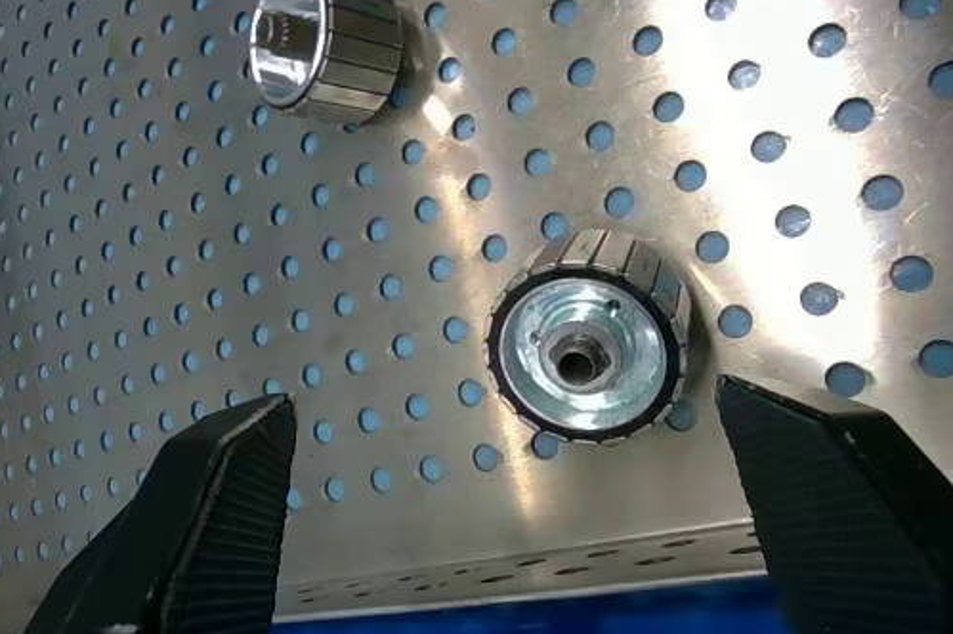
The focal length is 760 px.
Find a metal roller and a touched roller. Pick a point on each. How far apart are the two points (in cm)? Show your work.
Metal roller: pixel (585, 331), depth ~ 13.6 cm
Touched roller: pixel (327, 25), depth ~ 17.0 cm
Offset across the image ~ 8.6 cm
Depth offset = 17.0 - 13.6 = 3.4 cm
Total distance = sqrt(offset across the image**2 + depth offset**2) = sqrt(8.6**2 + 3.4**2) = 9.2 cm
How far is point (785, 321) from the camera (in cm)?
14.2
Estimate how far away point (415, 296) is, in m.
0.19
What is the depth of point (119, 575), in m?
0.07
